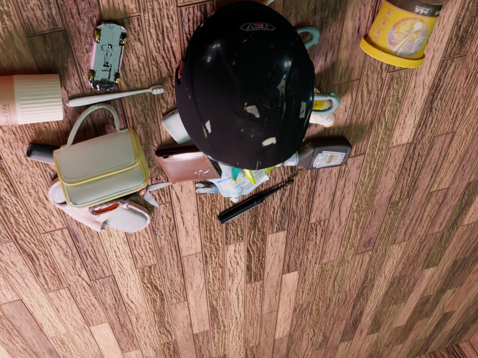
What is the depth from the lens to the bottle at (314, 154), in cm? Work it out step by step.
Edge pixels: (278, 165), (349, 156)
Real span parallel to the image plane ≈ 16.7 cm
Span in the image = √((349 - 278)² + (165 - 156)²) = 72 px
Focal length ≈ 500 px
Depth = focal length × real span / span in the image = 500 × 16.7 / 72 = 116.0 cm
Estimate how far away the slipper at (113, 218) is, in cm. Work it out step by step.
Edge pixels: (47, 193), (148, 225)
Real span parallel to the image plane ≈ 23.3 cm
Span in the image = √((148 - 47)² + (225 - 193)²) = 106 px
Depth = focal length × real span / span in the image = 500 × 23.3 / 106 = 109.9 cm
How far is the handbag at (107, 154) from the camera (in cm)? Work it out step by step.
Edge pixels: (89, 106), (120, 197)
Real span parallel to the image plane ≈ 17.9 cm
Span in the image = √((120 - 89)² + (197 - 106)²) = 96 px
Depth = focal length × real span / span in the image = 500 × 17.9 / 96 = 93.2 cm
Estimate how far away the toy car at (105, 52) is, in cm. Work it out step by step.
Edge pixels: (112, 21), (101, 90)
Real span parallel to the image plane ≈ 11.8 cm
Span in the image = √((112 - 101)² + (90 - 21)²) = 70 px
Depth = focal length × real span / span in the image = 500 × 11.8 / 70 = 84.3 cm
